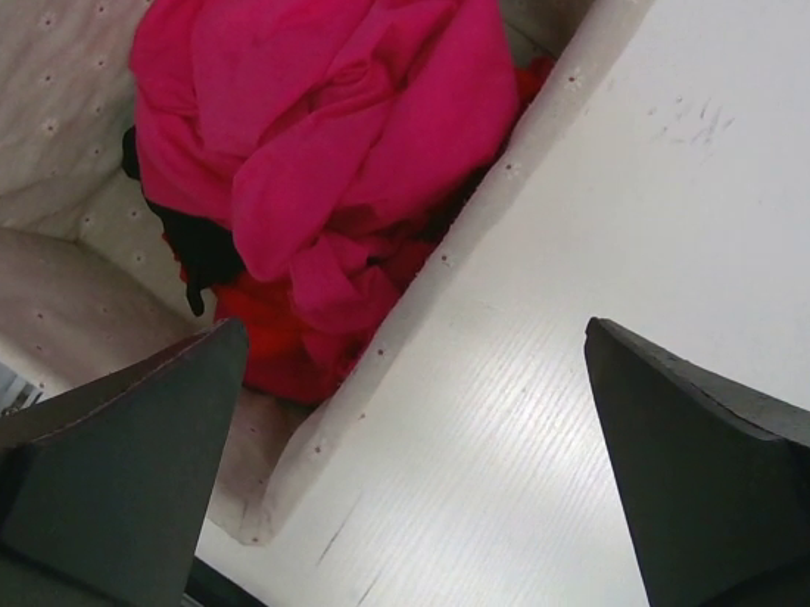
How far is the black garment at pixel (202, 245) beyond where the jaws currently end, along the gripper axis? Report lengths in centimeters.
roughly 14.0 cm

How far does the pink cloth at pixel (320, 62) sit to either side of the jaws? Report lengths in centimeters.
left: 4.8 cm

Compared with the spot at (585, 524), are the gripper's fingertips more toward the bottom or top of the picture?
top

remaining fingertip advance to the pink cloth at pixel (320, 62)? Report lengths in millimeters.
roughly 175 mm

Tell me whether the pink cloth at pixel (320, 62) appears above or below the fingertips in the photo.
above

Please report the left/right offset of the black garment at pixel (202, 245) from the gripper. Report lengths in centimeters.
left: 12.6 cm

